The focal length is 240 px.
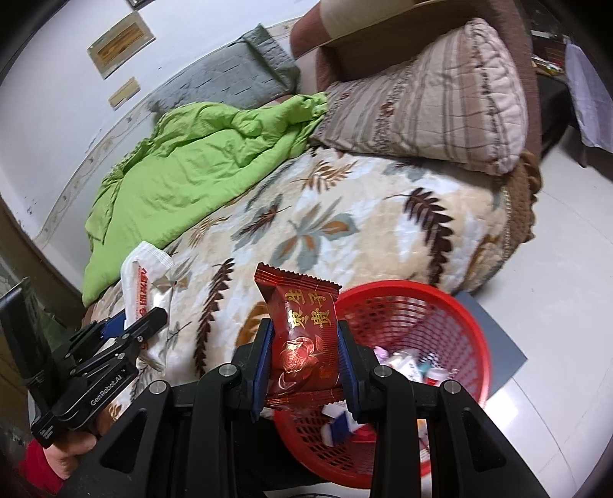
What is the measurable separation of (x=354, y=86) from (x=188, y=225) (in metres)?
0.711

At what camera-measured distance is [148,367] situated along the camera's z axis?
1.092ft

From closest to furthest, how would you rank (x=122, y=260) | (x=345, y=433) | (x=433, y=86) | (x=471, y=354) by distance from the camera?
(x=471, y=354) → (x=345, y=433) → (x=433, y=86) → (x=122, y=260)

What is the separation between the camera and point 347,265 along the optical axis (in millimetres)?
302

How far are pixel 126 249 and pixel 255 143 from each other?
2.022 ft

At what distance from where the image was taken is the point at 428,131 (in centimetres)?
30.2

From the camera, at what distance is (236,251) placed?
0.451 meters

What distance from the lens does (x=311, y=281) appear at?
0.127 meters

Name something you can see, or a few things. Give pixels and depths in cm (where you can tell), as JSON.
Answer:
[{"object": "red mesh basket", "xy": [471, 325]}, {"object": "dark red snack packet", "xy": [304, 333], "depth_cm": 10.5}]

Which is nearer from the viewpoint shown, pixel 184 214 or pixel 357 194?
pixel 357 194

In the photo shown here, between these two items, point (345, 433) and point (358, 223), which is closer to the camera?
point (345, 433)

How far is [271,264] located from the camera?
359 mm

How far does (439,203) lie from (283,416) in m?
0.333

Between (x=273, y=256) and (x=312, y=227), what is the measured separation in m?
0.082

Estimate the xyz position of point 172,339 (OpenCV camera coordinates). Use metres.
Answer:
(-0.229, 0.132, 0.354)

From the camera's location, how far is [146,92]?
2.294 feet

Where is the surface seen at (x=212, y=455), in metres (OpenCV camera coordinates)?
(-0.023, 0.048, 0.041)

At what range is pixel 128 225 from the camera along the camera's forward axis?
2.316 feet
